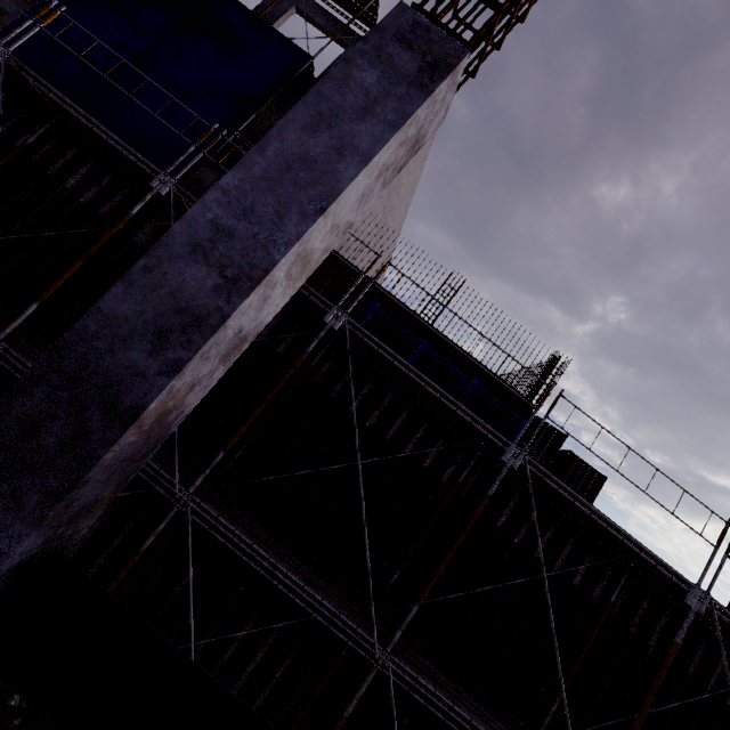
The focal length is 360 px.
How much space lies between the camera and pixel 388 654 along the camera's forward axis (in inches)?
224

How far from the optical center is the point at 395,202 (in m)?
19.0

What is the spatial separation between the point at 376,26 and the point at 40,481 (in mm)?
3407

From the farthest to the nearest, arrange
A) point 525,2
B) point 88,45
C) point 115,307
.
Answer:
point 88,45 → point 525,2 → point 115,307

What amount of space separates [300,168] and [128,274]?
46.5 inches

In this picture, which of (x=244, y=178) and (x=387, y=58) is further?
(x=387, y=58)

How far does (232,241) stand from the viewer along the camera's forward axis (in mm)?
2129

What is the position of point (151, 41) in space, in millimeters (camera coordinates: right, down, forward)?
(-7329, -11081, 12508)

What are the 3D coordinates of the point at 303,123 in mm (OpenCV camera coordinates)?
(-384, -1519, 2299)

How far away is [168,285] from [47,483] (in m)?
1.17

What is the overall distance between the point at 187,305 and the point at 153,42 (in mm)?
16227

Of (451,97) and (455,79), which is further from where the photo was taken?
(451,97)

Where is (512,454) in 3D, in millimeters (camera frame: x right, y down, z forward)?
(2593, 1572, 6406)

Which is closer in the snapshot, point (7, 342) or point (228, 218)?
point (228, 218)

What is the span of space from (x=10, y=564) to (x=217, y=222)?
6.70 feet

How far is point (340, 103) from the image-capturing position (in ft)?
7.70

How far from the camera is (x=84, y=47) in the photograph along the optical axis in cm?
1226

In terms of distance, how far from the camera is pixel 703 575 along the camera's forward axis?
639cm

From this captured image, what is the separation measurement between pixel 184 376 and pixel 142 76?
1553 centimetres

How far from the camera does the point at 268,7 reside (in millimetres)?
15055

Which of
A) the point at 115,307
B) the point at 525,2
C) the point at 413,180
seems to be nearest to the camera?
the point at 115,307

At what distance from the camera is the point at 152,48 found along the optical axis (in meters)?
12.5

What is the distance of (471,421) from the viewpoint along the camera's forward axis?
6434 mm
